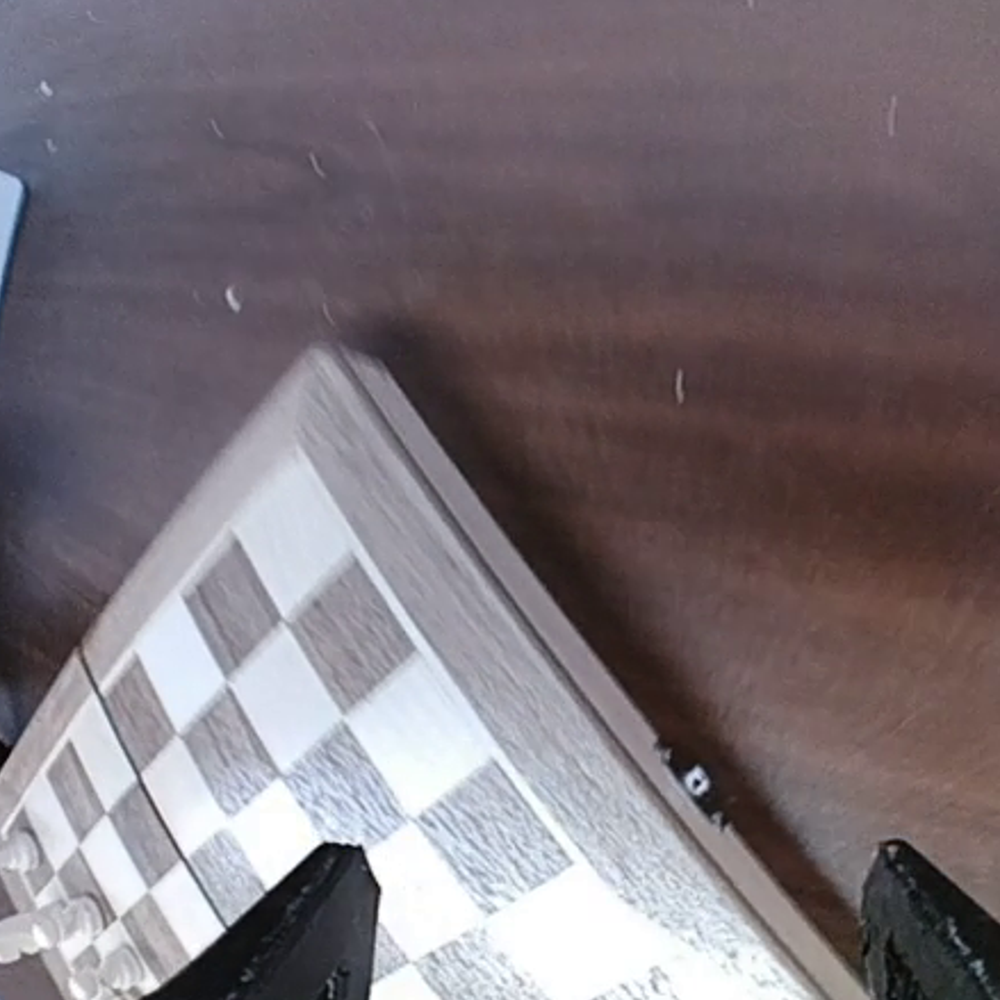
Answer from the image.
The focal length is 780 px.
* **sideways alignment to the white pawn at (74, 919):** left: 0.200 metres
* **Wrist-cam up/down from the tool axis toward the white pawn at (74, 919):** down
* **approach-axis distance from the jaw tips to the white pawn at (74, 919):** 0.065 metres
